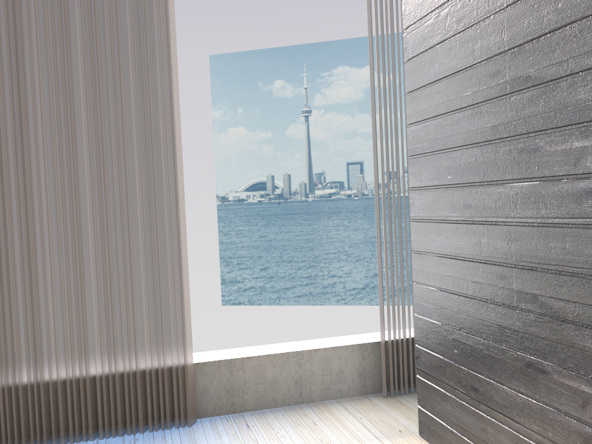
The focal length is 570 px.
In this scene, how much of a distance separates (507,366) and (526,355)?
0.10 meters

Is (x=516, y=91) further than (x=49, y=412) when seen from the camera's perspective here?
No

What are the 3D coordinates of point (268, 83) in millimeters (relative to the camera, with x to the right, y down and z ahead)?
(-1564, -7904, 32581)

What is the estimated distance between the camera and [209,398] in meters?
2.65

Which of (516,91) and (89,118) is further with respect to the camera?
(89,118)

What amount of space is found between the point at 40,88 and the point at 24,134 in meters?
0.20

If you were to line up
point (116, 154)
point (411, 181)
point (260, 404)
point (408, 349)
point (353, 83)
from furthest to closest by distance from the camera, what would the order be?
point (353, 83), point (408, 349), point (260, 404), point (116, 154), point (411, 181)

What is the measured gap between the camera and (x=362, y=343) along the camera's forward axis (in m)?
2.86

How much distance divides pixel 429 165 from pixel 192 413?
1505 millimetres

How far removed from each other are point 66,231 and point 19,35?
2.70ft

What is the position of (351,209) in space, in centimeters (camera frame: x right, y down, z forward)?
(306, -68, 3177)

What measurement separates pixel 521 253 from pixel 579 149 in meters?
0.36

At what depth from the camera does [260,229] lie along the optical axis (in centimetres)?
3309

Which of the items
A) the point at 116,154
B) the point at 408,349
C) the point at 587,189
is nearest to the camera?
the point at 587,189

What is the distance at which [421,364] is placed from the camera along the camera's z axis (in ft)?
7.56

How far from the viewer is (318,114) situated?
32.0 meters

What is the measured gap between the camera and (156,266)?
2.51 meters

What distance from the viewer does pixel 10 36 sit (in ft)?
7.65

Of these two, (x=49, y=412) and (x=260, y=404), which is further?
(x=260, y=404)

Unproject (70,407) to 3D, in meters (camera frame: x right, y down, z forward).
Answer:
(-0.95, 0.78, 2.41)

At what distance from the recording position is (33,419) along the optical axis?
93.7 inches

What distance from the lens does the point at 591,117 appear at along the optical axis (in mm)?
1399

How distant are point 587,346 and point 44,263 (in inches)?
79.1
